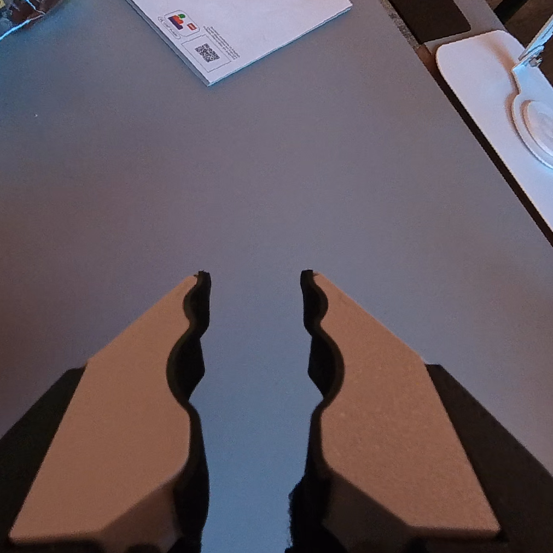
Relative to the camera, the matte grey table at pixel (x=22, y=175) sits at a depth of 20 centimeters.
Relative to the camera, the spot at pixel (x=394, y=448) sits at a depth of 7 centimeters.
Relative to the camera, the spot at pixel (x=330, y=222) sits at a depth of 27 centimeters.
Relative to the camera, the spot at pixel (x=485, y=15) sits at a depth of 49 centimeters.
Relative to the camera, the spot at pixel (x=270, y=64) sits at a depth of 30 centimeters.
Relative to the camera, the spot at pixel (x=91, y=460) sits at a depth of 7 centimeters.
